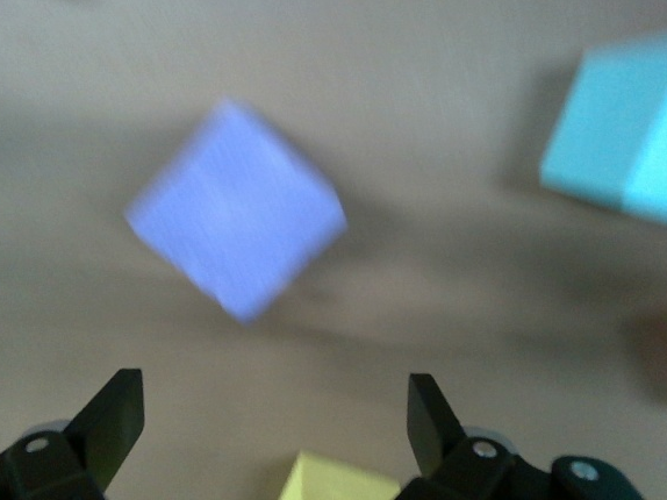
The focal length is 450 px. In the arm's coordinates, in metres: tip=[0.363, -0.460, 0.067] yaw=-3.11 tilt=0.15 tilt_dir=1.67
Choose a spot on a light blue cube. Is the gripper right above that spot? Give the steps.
Light blue cube: pixel (609, 154)
Going straight down, the gripper lands at: (283, 310)
Error right in the picture ≈ 0.129 m
Error up in the picture ≈ 0.084 m
Picture right, in the arm's axes = (cos(yaw), sin(yaw)) = (cos(-3.11), sin(-3.11)) = (-1.000, -0.032)
Picture up, in the arm's axes = (-sin(yaw), cos(yaw)) = (0.032, -1.000)
Move = error right · picture right + error up · picture up = 0.129 · (-1.000, -0.032) + 0.084 · (0.032, -1.000) = (-0.126, -0.088) m
Target = tip + move = (0.363, -0.460) + (-0.126, -0.088) = (0.237, -0.548) m
Distance to move = √((-0.126)² + (-0.088)²) = 0.154 m
Lined up (within 0.02 m)? 0.154 ≥ 0.02, so no
